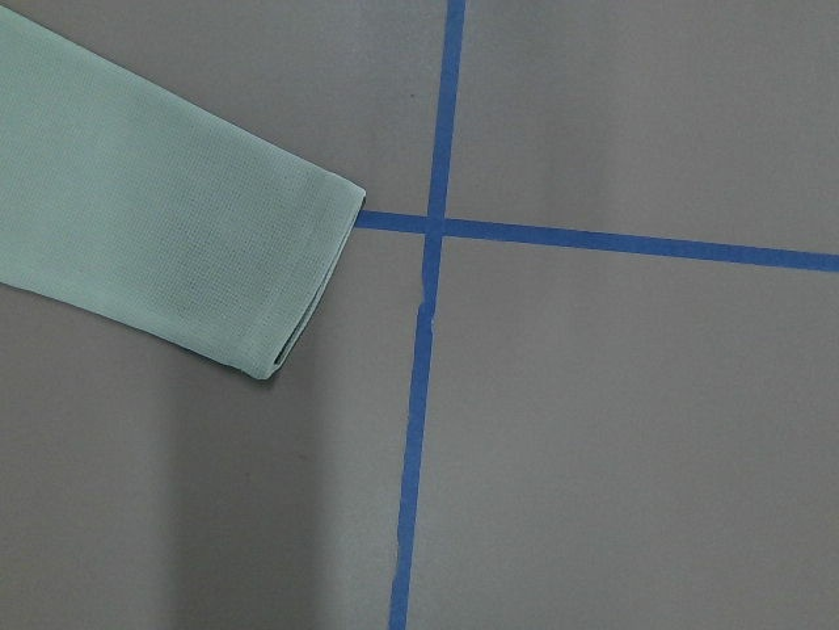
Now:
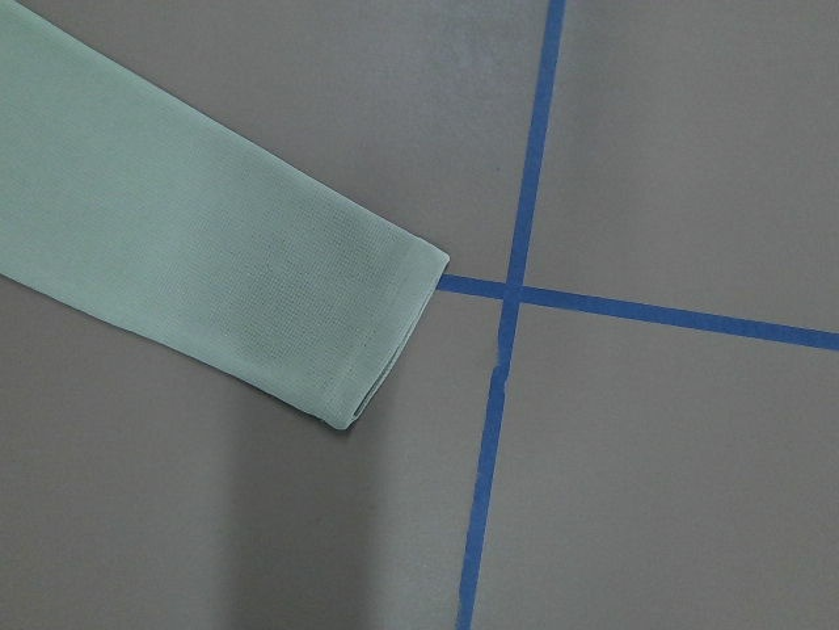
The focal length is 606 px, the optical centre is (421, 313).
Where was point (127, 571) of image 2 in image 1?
[50, 542]
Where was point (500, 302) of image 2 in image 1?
[422, 237]
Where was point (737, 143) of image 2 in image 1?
[658, 57]
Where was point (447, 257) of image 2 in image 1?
[363, 192]
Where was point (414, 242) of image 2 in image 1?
[328, 178]
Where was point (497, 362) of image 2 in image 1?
[422, 300]
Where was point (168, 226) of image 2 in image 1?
[61, 175]
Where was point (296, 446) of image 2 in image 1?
[218, 401]
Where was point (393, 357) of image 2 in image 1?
[314, 301]
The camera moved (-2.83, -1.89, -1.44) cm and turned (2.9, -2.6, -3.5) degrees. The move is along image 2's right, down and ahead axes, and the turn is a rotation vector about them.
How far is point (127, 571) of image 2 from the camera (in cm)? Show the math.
Match in image 1: (50, 542)
Lens distortion: small
Without the rotation = (50, 542) rotated by (-2.9, 2.6, 3.5) degrees = (66, 549)
Disparity in x = 66 - 127 = -61 px
Pixels from centre = 66 - 421 = -355 px
Depth = (focal length * move right - pixels from centre * move ahead) / disparity = (606 * (-2.83) - (-355) * (-1.44)) / (-61) = (-1714.98 - 511.2) / (-61) = -2226.18 / (-61) = 36.5 cm
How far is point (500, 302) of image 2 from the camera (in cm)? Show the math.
Match in image 1: (422, 237)
Lens distortion: small
Without the rotation = (422, 237) rotated by (-2.9, 2.6, 3.5) degrees = (453, 269)
Disparity in x = 453 - 500 = -47 px
Pixels from centre = 453 - 421 = 32 px
Depth = (focal length * move right - pixels from centre * move ahead) / disparity = (606 * (-2.83) - 32 * (-1.44)) / (-47) = (-1714.98 - (-46.08)) / (-47) = -1668.9 / (-47) = 35.5 cm
